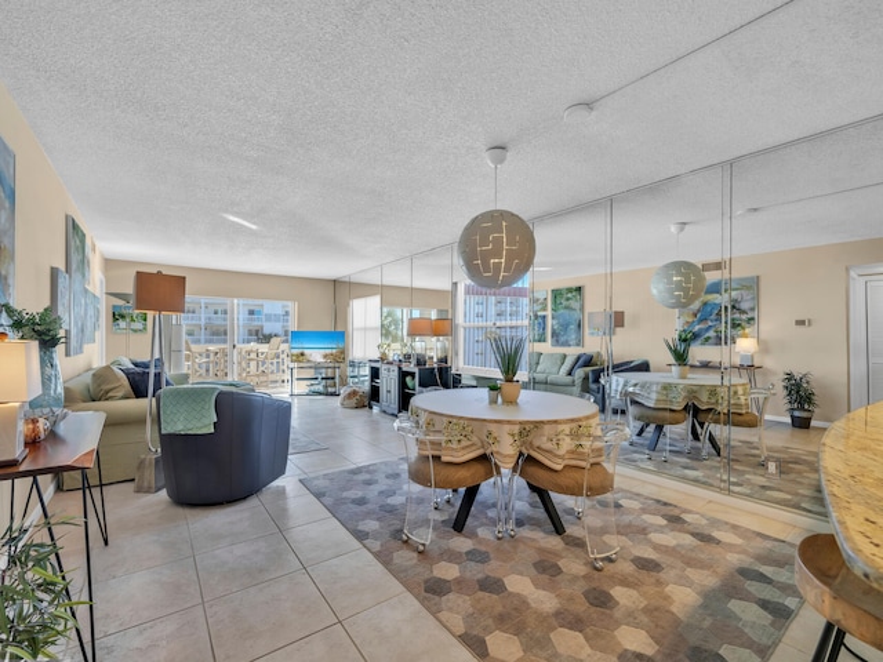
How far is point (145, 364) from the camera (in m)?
5.324
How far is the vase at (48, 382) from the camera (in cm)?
202.5
